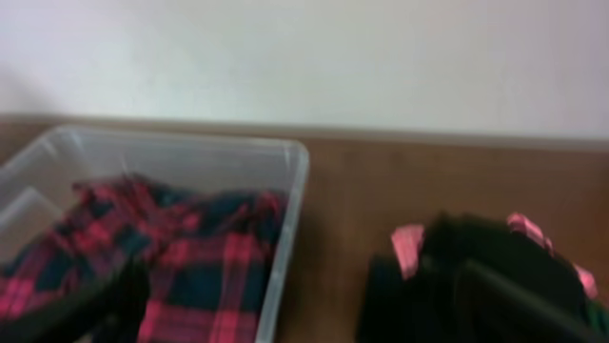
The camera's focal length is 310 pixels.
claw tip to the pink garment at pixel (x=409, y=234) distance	0.356m
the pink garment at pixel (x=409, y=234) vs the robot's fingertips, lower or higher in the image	higher
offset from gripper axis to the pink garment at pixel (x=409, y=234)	right by 0.144m, down by 0.181m
